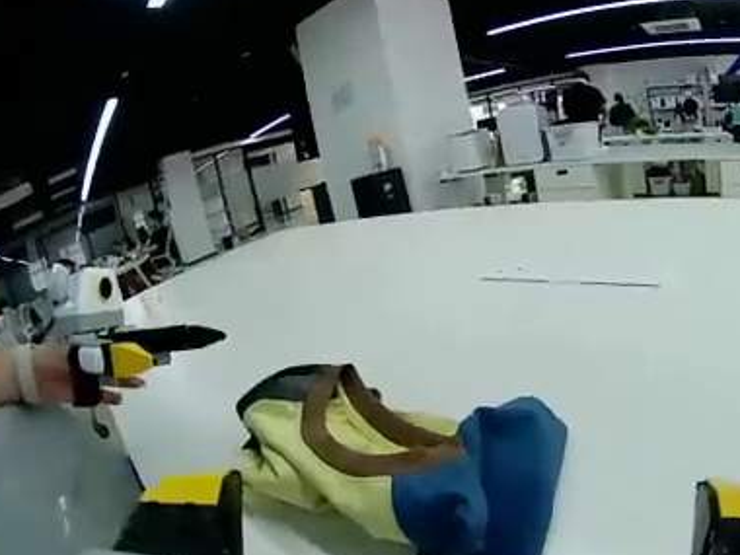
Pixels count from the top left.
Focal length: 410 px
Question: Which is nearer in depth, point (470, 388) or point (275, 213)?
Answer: point (470, 388)

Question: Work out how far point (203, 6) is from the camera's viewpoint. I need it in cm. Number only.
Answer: 264.6

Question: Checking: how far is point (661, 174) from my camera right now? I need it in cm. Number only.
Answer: 356.9

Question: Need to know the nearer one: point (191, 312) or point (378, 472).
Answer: point (378, 472)

